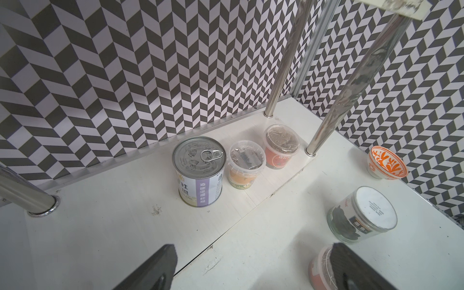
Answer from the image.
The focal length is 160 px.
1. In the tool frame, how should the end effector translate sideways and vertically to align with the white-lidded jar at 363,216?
8.6 inches to the right, 5.7 inches down
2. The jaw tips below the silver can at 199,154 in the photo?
yes
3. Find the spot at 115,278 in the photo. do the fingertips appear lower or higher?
higher
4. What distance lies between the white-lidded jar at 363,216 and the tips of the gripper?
roughly 12.1 inches
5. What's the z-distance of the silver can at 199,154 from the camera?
roughly 9.3 inches
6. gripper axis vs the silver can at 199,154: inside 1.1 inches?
no
